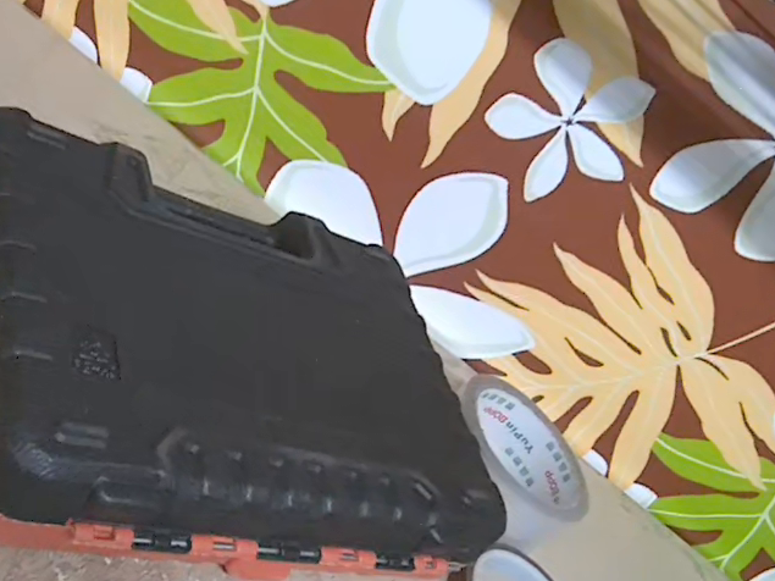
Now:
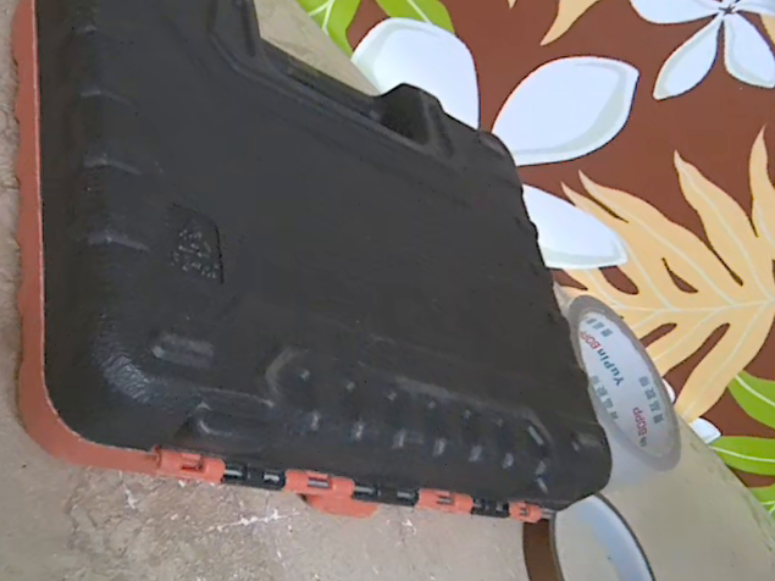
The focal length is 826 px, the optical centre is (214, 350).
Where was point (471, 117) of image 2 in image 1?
[365, 234]
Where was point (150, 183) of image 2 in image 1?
[54, 307]
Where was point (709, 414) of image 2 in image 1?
[642, 478]
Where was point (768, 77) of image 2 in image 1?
[615, 172]
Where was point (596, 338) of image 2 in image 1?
[501, 412]
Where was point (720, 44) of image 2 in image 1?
[569, 150]
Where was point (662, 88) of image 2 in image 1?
[530, 192]
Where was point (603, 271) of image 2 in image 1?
[516, 356]
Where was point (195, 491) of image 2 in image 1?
[121, 567]
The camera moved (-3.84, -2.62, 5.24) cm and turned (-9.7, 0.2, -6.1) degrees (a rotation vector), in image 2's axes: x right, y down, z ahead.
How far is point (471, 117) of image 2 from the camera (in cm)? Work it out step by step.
In image 1: (365, 234)
Lens distortion: small, but non-square pixels can throw off triangulation
Depth ~ 54.8 cm
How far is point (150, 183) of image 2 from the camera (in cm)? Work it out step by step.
In image 1: (54, 307)
Lens distortion: small, but non-square pixels can throw off triangulation
Depth ~ 25.8 cm
